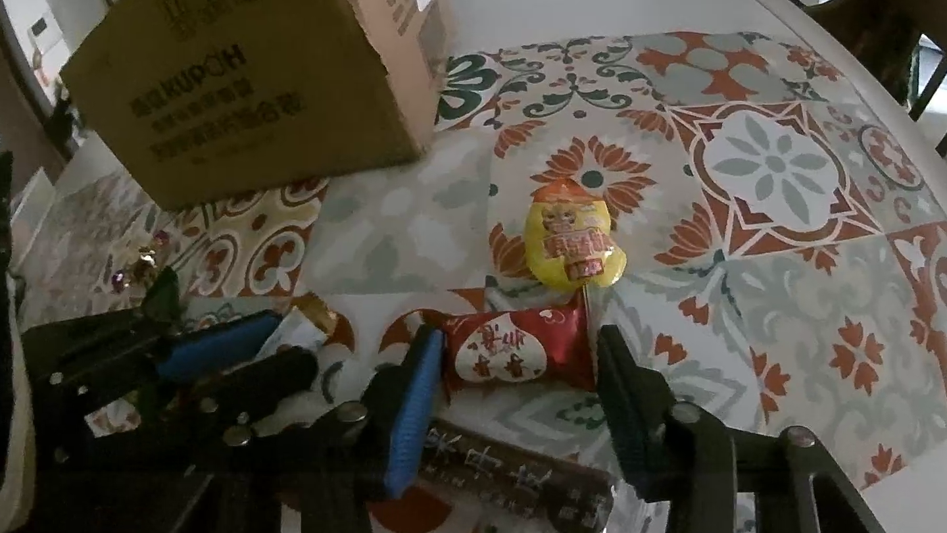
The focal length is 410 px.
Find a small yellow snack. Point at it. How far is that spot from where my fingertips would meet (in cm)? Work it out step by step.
Where the fingertips would meet: pixel (521, 337), depth: about 12.9 cm
Small yellow snack: pixel (571, 249), depth: about 13.3 cm
Forward = object depth - fingertip depth = 13.3 - 12.9 = 0.4 cm
Right of the fingertips: about 1.6 cm
Down from the fingertips: about -2.9 cm
Distance = sqrt(forward^2 + right^2 + down^2) = sqrt(0.4^2 + 1.6^2 + (-2.9)^2) = 3.3 cm
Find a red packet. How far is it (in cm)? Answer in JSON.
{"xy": [509, 347], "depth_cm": 11.3}
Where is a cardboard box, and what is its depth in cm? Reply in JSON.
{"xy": [279, 50], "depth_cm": 13.7}
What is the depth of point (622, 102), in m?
0.206
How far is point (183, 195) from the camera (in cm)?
20.9
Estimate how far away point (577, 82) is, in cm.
22.3
